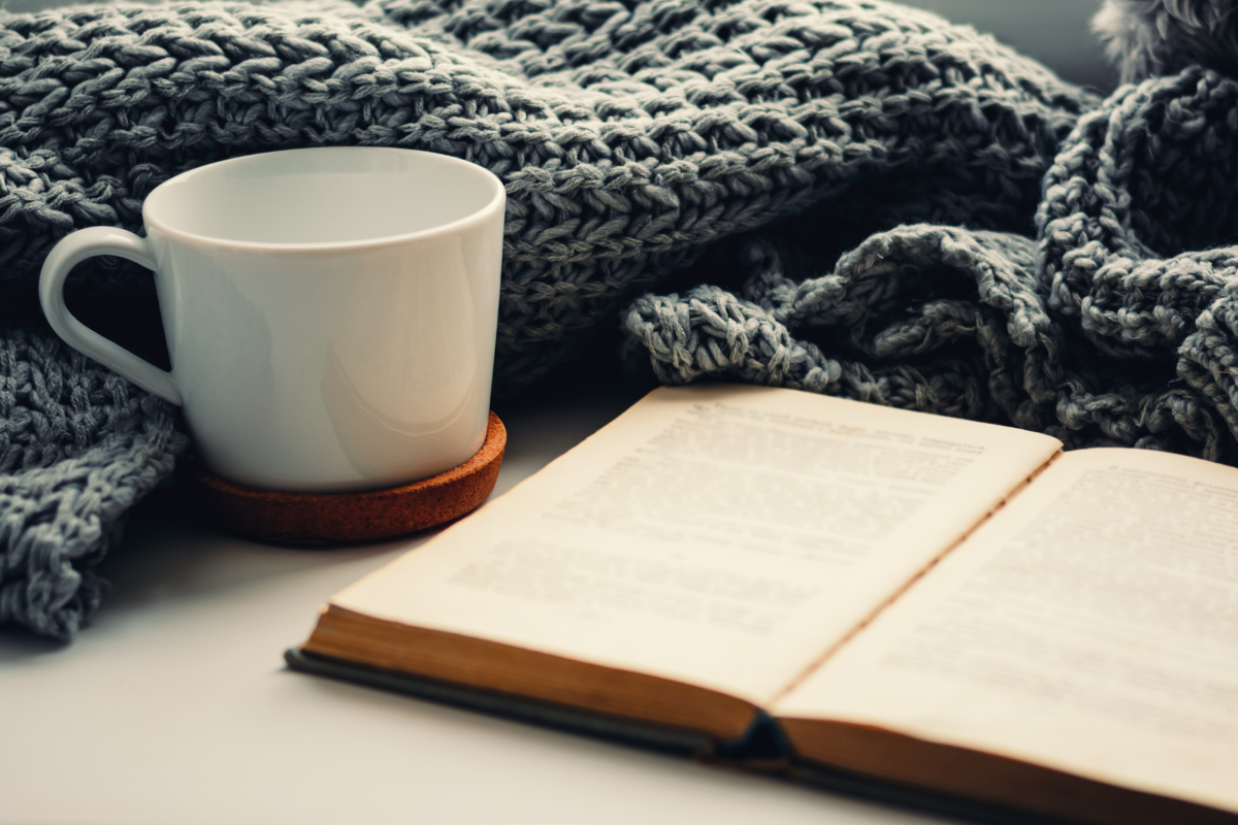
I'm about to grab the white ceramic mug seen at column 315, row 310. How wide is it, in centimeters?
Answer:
Probably around 11.3 cm.
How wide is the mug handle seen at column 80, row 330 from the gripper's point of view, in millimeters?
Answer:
About 30 mm across.
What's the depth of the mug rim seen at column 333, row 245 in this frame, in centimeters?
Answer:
I'd estimate 39.2 cm.
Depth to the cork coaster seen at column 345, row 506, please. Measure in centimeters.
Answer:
The camera is 42.4 cm from the cork coaster seen at column 345, row 506.
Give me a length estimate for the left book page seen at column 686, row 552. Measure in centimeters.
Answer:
About 18.3 cm.
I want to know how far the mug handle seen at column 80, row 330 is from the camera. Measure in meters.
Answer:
Depth: 0.420 m.
